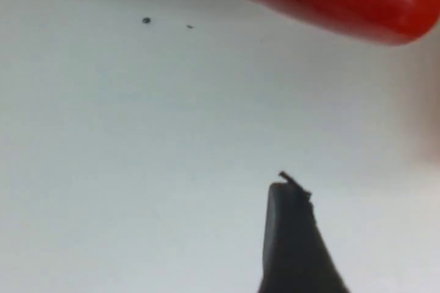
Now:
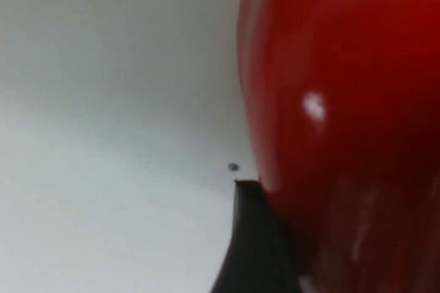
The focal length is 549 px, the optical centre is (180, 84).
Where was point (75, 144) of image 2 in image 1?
[28, 49]
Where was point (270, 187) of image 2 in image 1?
on the gripper
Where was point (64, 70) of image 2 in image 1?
out of view
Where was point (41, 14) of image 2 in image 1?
out of view
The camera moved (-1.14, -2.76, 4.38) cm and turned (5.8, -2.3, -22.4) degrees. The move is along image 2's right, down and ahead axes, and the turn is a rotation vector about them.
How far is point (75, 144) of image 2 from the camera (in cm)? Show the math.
Match in image 1: (28, 49)
Lens distortion: small
Without the rotation = (28, 49) rotated by (-5.8, 2.3, 22.4) degrees = (66, 53)
Parallax in y = 53 - 144 = -91 px
Pixels from centre = 53 - 84 = -31 px
Depth = (focal length · move down - pixels from centre · move ahead) / parallax = (549 · (-2.76) - (-31) · 4.38) / (-91) = (-1515.24 - (-135.78)) / (-91) = -1379.46 / (-91) = 15.2 cm
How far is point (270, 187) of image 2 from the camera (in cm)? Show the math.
Match in image 1: it moves with the camera, so can't triangulate
Depth ≈ 9.5 cm
